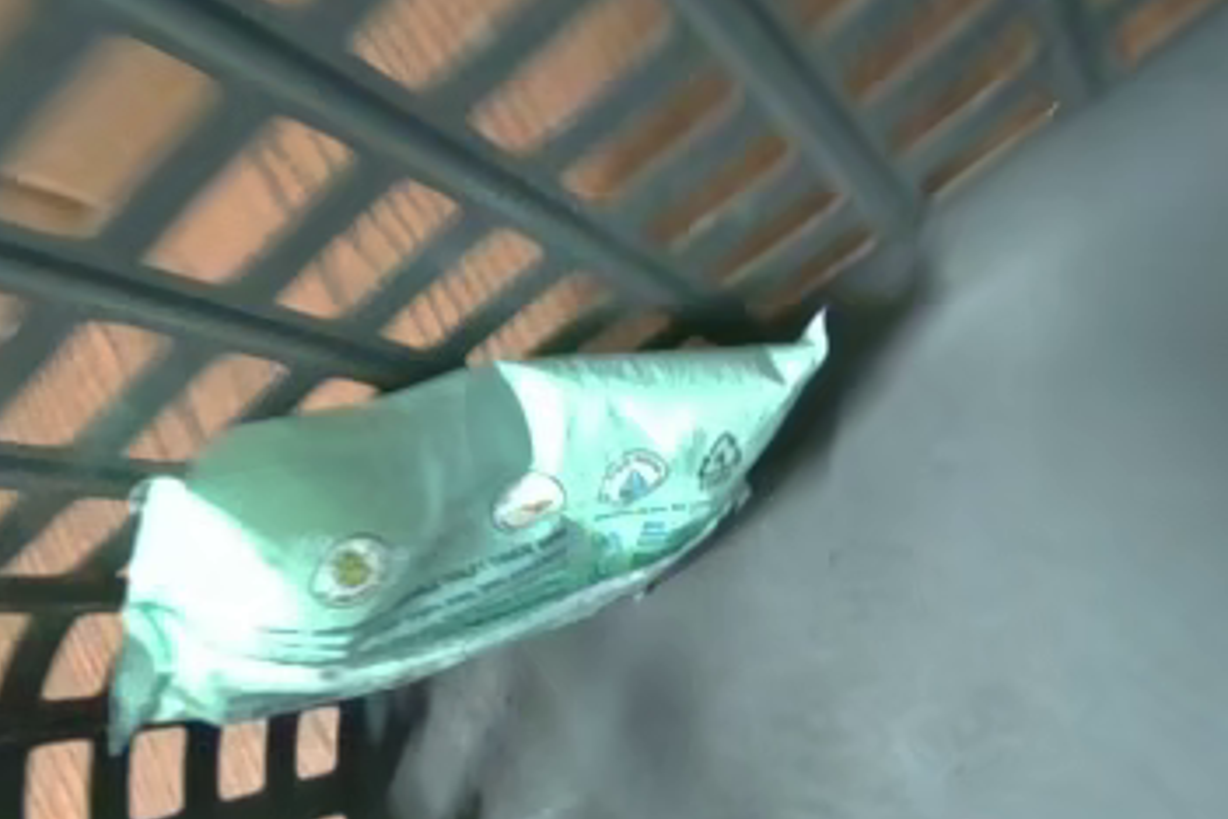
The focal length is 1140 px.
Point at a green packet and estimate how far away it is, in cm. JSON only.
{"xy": [390, 533], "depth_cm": 17.0}
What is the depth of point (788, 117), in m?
0.167
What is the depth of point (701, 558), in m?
0.253
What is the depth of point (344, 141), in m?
0.132
